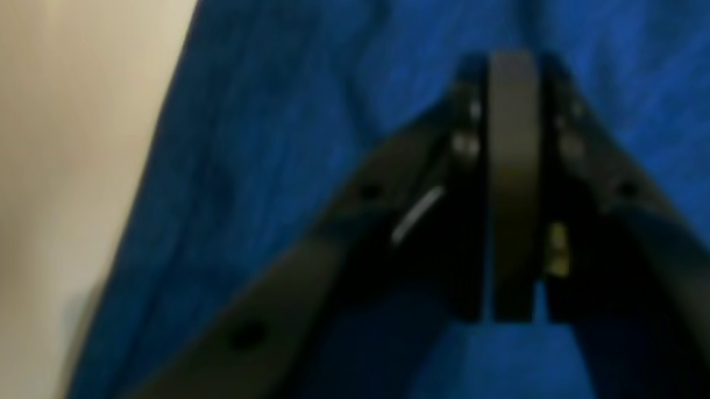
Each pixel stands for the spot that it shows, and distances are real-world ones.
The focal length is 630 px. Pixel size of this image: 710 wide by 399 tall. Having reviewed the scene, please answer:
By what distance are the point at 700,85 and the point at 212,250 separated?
0.13m

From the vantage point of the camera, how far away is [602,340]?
0.09 meters

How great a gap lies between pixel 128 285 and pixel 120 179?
0.086 feet

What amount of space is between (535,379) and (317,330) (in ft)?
0.37

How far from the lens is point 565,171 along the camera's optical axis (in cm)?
8.8

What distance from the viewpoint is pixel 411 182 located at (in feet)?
0.29

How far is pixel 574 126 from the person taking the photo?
92mm

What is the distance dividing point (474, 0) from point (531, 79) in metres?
0.07

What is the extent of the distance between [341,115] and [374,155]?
0.07 m

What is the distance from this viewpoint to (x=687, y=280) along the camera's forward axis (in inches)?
2.49

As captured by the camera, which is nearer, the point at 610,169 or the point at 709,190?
the point at 610,169

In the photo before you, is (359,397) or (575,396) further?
(575,396)

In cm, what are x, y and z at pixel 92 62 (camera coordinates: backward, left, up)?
(-17.4, 6.4, 3.5)

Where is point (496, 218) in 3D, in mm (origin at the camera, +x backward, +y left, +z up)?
(-98, -22, -3)

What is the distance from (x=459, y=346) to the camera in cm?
16.6

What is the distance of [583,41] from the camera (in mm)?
155

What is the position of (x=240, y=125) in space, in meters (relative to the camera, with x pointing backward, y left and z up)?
(-0.170, 0.028, 0.019)

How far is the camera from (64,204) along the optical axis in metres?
0.18

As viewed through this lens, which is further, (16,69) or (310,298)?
(16,69)

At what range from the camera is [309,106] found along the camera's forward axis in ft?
0.55
